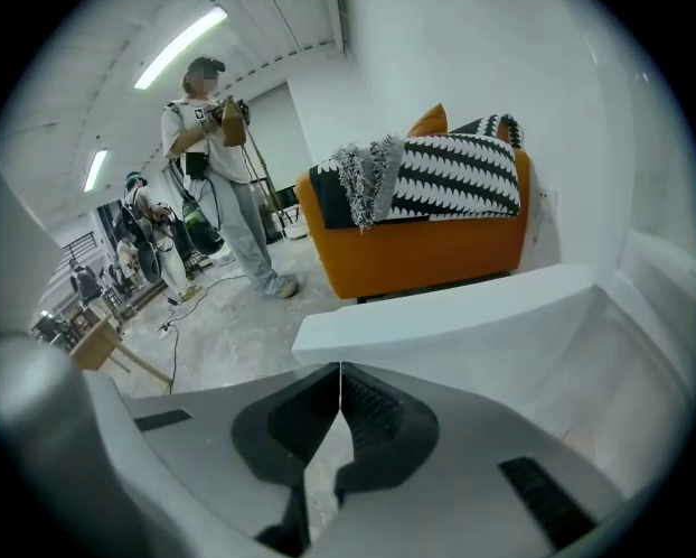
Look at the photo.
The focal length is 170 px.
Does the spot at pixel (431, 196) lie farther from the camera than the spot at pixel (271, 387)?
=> Yes
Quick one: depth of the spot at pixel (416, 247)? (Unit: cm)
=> Approximately 42.5 centimeters
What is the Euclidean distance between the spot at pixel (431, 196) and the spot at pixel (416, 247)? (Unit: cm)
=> Approximately 13.7 centimeters
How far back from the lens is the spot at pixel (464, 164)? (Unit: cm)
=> Approximately 29.3 centimeters
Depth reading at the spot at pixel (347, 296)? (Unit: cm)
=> Approximately 54.8 centimeters
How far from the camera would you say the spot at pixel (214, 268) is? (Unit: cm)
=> Approximately 232.8 centimeters
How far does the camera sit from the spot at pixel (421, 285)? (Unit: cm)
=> Approximately 50.5 centimeters
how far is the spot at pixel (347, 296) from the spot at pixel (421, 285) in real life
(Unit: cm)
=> Approximately 23.9 centimeters
